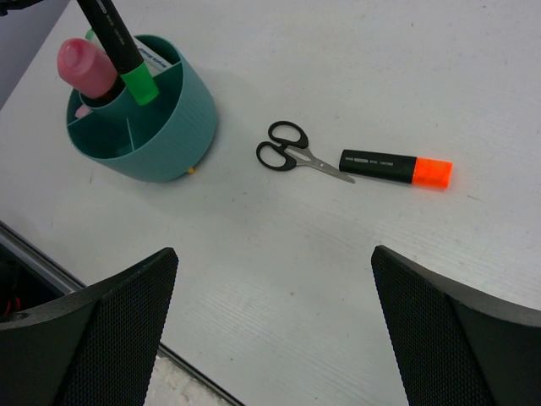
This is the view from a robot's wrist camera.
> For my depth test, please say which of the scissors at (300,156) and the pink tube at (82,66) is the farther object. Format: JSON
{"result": "scissors"}
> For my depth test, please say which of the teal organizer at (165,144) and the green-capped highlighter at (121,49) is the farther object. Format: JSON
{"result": "teal organizer"}
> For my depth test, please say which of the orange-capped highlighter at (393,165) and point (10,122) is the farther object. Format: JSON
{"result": "point (10,122)"}
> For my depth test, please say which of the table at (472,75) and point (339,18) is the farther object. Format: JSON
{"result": "point (339,18)"}
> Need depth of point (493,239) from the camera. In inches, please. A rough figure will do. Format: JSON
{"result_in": 12}
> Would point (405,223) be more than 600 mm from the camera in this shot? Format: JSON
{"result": false}
